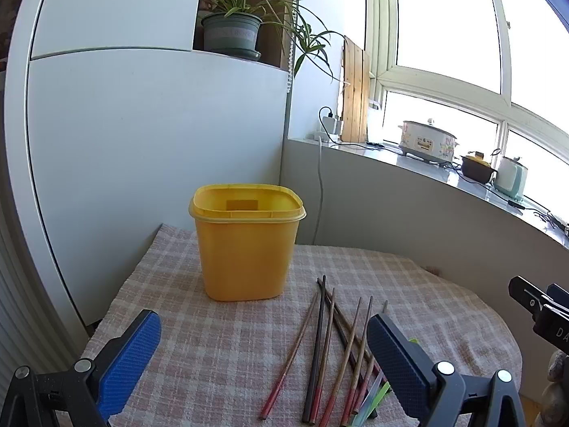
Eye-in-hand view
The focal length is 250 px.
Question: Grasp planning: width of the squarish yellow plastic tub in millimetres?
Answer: 119mm

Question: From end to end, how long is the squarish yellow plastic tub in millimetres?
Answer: 171mm

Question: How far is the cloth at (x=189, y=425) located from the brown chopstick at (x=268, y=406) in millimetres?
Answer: 80mm

